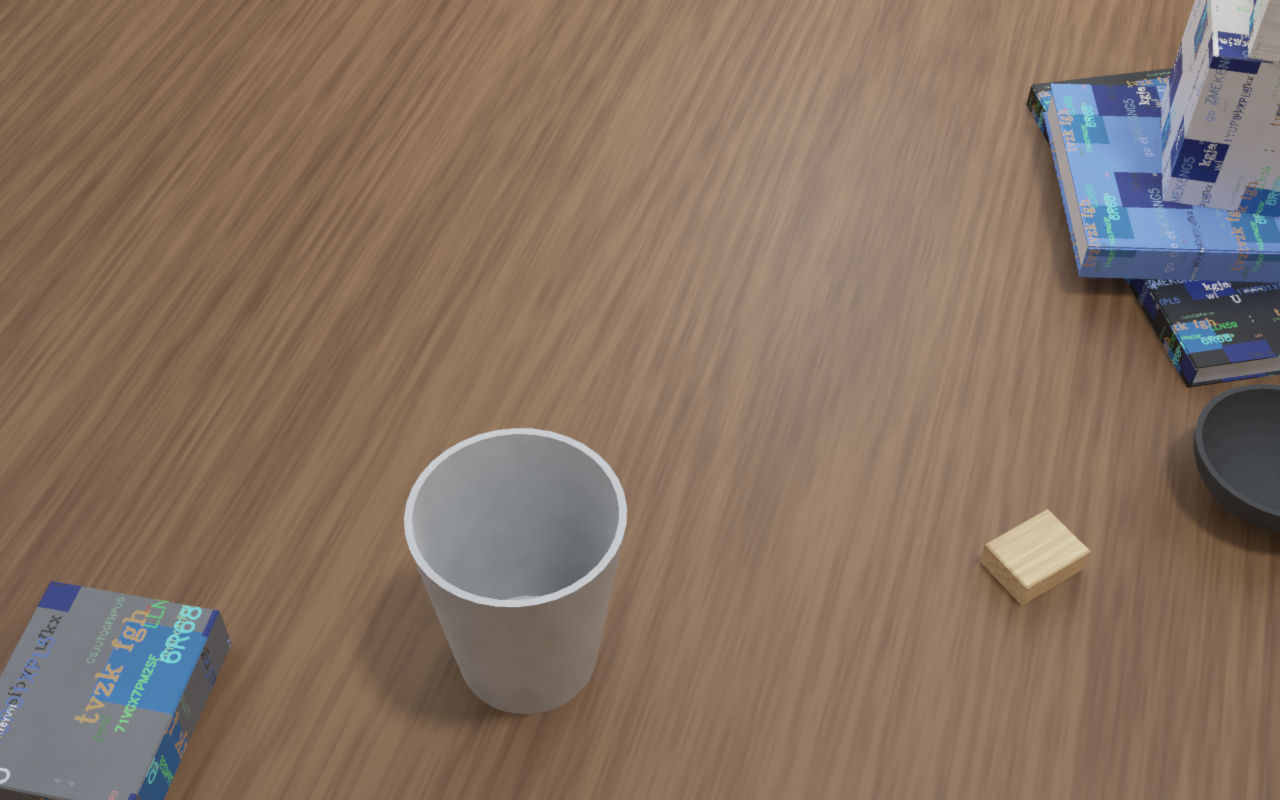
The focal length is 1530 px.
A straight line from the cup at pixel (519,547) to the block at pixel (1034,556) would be 9.1 inches long.
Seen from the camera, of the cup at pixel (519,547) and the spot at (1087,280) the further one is the spot at (1087,280).
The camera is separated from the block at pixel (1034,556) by 27.2 inches.
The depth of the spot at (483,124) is 35.9 inches.
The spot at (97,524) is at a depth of 28.2 inches.
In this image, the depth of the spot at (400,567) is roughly 27.7 inches.
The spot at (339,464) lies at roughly 29.2 inches from the camera.
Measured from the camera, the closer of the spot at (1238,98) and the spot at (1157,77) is the spot at (1238,98).
